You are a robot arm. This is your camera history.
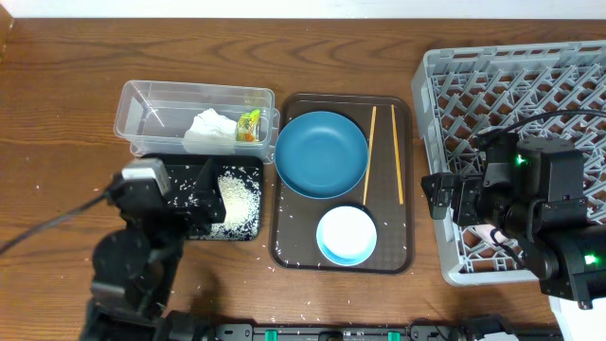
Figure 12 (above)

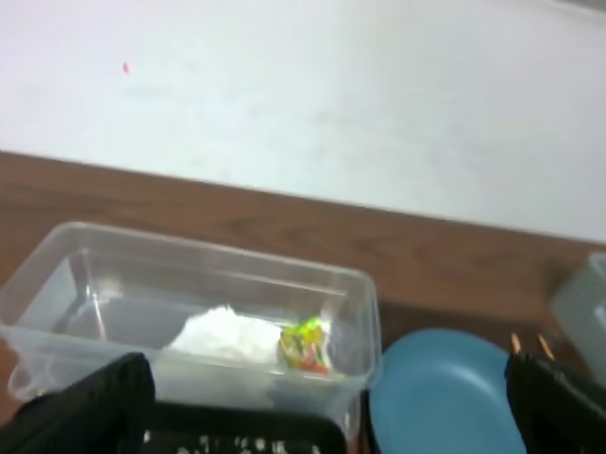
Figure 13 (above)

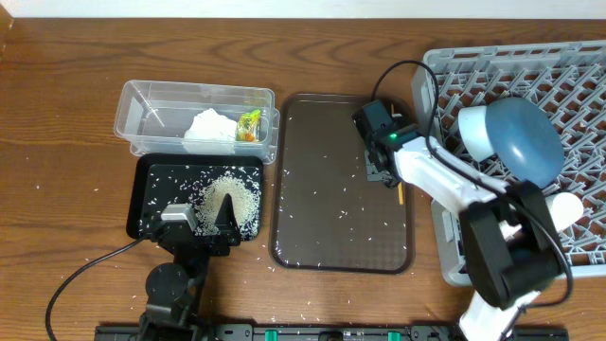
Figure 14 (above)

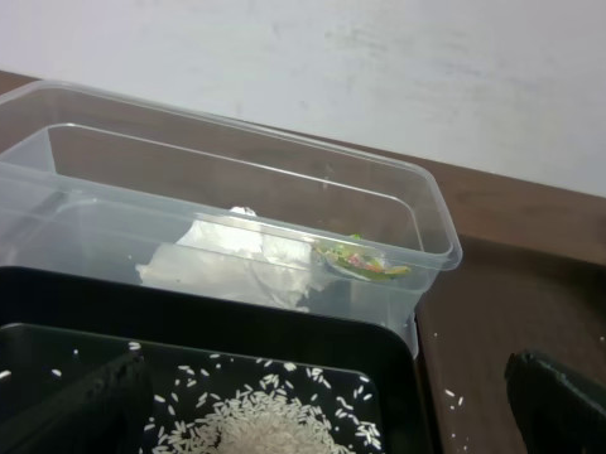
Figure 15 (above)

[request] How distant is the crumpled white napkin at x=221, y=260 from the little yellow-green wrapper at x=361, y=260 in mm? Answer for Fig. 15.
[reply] 86
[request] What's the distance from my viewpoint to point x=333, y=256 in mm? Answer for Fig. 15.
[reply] 242
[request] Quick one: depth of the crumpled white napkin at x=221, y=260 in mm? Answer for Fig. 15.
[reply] 256
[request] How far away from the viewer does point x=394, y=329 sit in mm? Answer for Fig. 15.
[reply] 278
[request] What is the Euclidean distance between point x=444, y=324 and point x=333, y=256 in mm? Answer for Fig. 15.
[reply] 154
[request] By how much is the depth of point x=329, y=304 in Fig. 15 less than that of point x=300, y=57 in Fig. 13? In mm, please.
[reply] 285
